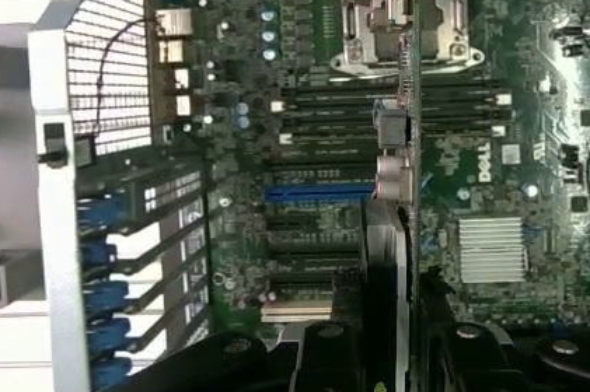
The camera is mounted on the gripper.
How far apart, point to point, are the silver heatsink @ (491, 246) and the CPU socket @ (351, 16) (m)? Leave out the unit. 0.181
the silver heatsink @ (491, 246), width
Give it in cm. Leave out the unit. 4.3
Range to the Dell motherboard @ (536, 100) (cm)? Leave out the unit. 36.9
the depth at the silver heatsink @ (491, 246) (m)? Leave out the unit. 0.370
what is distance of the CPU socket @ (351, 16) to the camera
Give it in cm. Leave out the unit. 37.0
